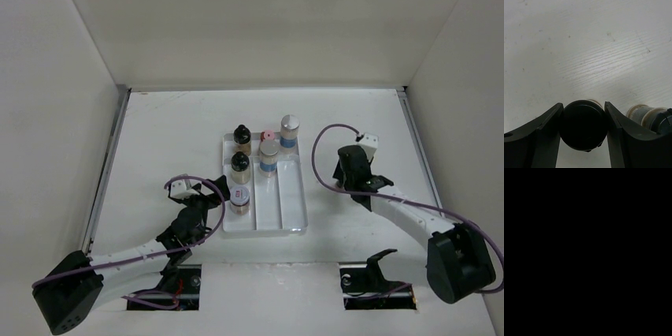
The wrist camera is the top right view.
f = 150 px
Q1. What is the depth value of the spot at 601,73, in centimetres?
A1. 23.1 cm

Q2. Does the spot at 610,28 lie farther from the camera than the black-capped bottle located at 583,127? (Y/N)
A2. Y

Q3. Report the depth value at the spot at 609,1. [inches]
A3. 9.4 in

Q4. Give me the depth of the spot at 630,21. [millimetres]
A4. 236 mm

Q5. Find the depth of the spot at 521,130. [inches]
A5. 3.2 in

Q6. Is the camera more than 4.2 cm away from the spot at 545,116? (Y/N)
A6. Y

